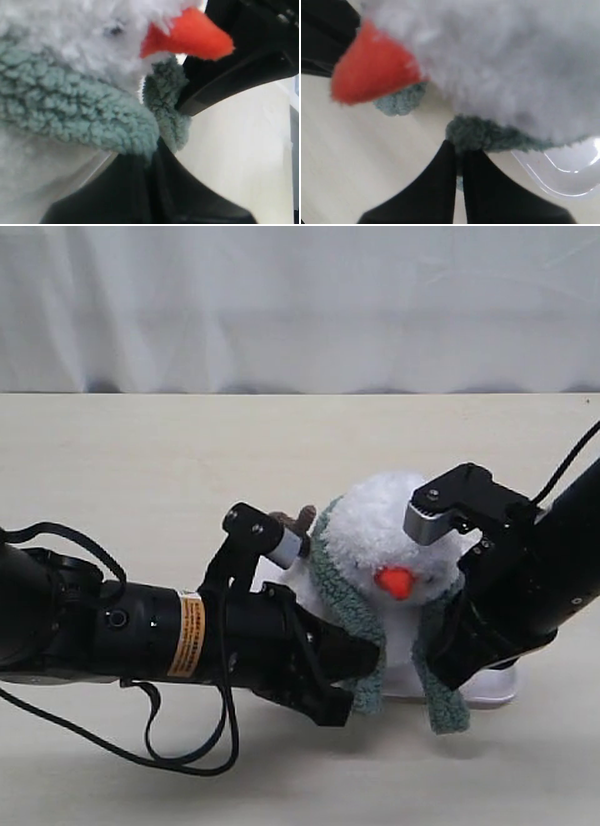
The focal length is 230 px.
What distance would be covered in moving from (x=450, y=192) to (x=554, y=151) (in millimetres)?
152

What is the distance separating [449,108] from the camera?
21.7 cm

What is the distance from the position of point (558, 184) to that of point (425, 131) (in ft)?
0.41

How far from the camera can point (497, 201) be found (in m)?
0.06

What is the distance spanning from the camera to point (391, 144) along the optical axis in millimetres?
231

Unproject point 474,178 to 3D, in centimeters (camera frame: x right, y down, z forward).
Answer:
(0.8, 2.6, 7.8)

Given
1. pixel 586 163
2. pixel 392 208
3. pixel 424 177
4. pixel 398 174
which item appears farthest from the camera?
pixel 398 174

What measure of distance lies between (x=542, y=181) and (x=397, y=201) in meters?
0.17

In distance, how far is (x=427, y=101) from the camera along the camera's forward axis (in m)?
0.22

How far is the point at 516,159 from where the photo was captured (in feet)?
0.67

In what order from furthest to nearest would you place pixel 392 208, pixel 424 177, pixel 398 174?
pixel 398 174, pixel 424 177, pixel 392 208

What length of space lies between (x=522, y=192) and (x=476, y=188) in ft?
0.04

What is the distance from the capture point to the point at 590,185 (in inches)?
7.46

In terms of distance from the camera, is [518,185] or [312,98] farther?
[312,98]

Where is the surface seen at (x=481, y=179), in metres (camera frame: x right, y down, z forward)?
(0.010, 0.026, 0.076)

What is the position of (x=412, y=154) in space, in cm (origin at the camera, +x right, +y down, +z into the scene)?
(-3.7, 5.1, 22.6)

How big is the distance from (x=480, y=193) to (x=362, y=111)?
0.651 feet

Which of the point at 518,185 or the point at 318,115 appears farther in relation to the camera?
the point at 318,115

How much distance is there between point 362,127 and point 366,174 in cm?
4.9

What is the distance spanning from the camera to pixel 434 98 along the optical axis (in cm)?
22.0

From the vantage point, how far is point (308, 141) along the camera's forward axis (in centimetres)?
25.4

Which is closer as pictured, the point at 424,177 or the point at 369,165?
the point at 424,177

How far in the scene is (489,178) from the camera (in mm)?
77
